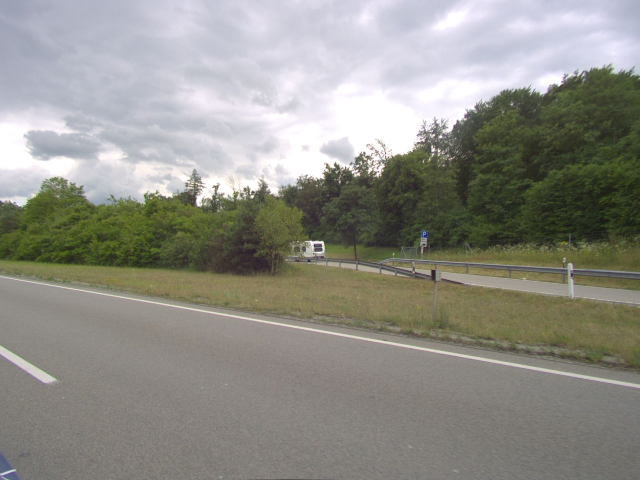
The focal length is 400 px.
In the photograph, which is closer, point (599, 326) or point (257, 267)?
point (599, 326)

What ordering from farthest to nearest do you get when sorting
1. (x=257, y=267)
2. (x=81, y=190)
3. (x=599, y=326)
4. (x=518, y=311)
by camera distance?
(x=81, y=190), (x=257, y=267), (x=518, y=311), (x=599, y=326)

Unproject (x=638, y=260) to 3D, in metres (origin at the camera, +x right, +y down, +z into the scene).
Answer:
(17.21, 1.09, 22.94)

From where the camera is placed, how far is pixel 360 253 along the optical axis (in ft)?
202

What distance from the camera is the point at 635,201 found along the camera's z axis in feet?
91.4

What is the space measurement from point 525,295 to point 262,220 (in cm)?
1544

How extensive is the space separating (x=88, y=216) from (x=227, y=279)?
1235 inches

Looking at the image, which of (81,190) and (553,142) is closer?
(553,142)

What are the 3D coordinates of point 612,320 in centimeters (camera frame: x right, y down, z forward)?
(647, 174, 935)

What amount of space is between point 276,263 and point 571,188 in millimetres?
24404

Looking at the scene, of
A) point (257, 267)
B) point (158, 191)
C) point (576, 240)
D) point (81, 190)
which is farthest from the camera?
point (81, 190)

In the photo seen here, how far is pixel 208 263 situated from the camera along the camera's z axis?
28484mm

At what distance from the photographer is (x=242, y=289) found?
1645 centimetres

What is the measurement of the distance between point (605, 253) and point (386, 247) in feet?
118

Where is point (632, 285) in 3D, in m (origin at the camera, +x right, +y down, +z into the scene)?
(13.48, 1.93, 18.31)

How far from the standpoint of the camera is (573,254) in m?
26.4

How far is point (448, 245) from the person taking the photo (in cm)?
4749

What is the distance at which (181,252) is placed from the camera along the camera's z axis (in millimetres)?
30160

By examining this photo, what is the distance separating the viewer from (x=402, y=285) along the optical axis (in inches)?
751

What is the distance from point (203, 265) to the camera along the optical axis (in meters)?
27.8

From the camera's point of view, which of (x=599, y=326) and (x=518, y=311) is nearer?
(x=599, y=326)

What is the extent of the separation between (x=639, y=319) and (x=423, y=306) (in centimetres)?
478

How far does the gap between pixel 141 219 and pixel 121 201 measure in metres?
6.00
